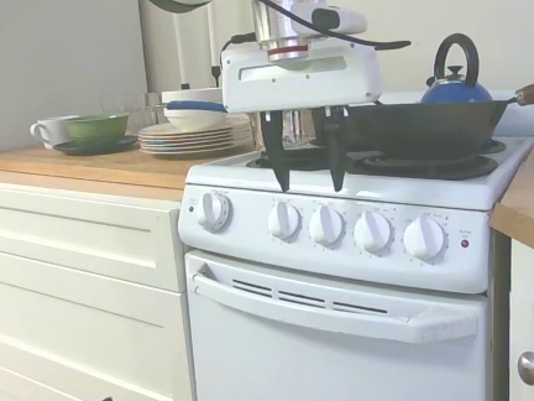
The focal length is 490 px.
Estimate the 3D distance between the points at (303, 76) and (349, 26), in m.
0.081
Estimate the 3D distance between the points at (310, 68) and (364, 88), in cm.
6.9
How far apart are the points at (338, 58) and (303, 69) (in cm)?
4.5
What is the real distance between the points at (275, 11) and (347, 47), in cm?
8.9
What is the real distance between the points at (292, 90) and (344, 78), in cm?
6.7
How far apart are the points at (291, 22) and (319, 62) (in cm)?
5.4
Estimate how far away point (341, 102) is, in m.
0.547
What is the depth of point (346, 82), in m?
0.539
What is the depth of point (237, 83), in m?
0.595
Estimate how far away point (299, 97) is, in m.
0.564
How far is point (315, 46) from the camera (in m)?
0.537
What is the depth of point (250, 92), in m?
0.590
